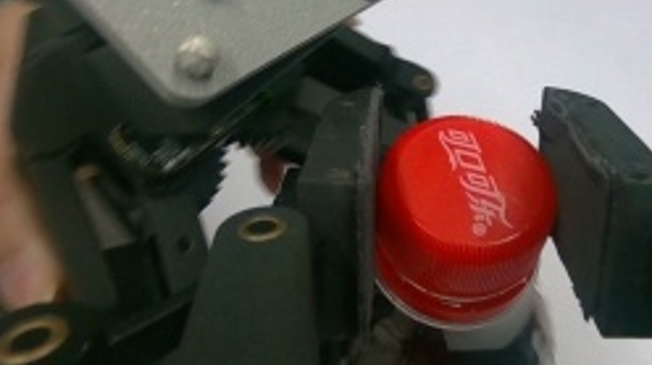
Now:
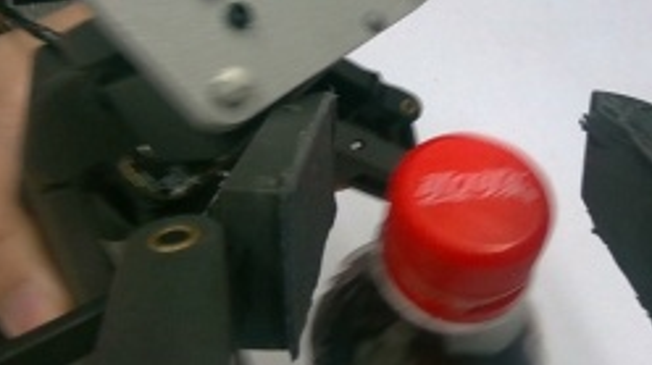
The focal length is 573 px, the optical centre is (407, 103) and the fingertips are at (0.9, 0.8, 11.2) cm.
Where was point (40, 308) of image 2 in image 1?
[34, 276]
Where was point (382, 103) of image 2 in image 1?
[395, 79]
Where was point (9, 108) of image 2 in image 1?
[2, 75]
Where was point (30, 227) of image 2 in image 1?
[23, 195]
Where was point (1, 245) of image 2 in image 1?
out of view
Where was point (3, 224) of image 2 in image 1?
out of view
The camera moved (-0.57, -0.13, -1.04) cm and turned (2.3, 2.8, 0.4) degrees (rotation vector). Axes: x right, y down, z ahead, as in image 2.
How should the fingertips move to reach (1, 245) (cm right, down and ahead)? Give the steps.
Match in image 1: out of view, so can't triangulate
Estimated depth ≈ 12.2 cm
Right of the camera ≈ -8.8 cm
Down from the camera ≈ 3.1 cm
From the fingertips = (right, down, depth) - fingertips = (-8.8, 3.1, 12.2) - (0.9, 0.8, 11.2) = (-9.7, 2.3, 1.0) cm
Between the fingers? no
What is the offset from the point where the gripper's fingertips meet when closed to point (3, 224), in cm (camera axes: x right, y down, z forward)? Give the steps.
Match in image 1: out of view, so can't triangulate
Estimated depth ≈ 12.4 cm
Right of the camera = (x - centre x) · depth / focal length = (3 - 407) · 12.4 / 573 = -8.7 cm
Down from the camera = (y - centre y) · depth / focal length = (224 - 103) · 12.4 / 573 = 2.6 cm
From the fingertips = (right, down, depth) - fingertips = (-8.7, 2.6, 12.4) - (0.9, 0.8, 11.2) = (-9.6, 1.8, 1.2) cm
Between the fingers? no
